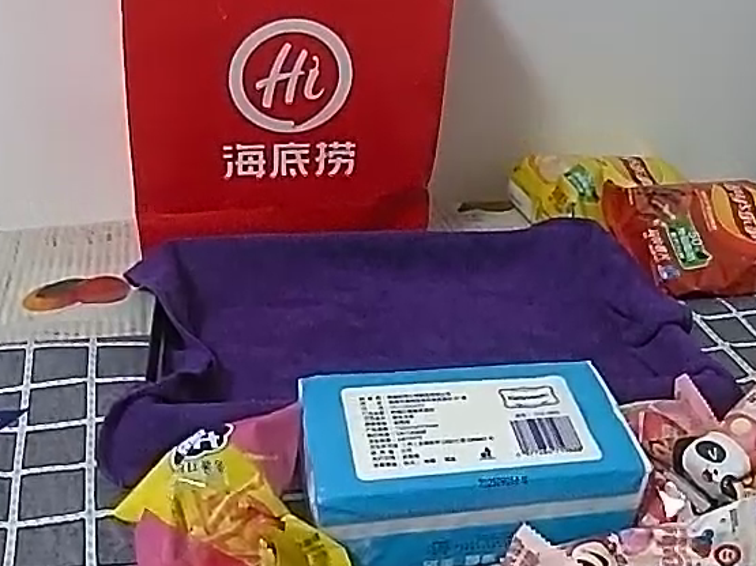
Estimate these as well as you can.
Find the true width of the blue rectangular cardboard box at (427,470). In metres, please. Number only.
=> 0.10
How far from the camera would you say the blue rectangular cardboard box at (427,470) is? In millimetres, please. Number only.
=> 364
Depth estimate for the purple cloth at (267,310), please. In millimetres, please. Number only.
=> 563
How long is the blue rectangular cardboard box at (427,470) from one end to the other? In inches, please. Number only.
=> 6
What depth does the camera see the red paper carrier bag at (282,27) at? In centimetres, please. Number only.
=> 52
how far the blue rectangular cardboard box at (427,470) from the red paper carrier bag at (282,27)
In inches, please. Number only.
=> 13
